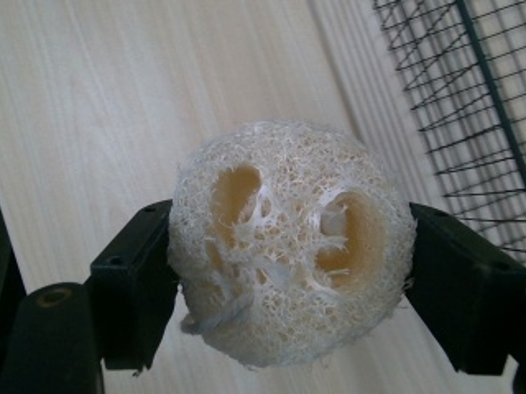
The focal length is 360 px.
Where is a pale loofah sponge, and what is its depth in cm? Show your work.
Pixel: (291, 224)
Edge pixels: (171, 243), (411, 243)
Size in the image = 411 - 171 = 240 px
Real size ≈ 5.6 cm
Depth = focal length * real size / size in the image = 360 * 5.6 / 240 = 8.4 cm
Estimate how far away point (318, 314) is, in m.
0.077
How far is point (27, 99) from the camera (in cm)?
22.7
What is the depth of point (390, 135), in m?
0.212
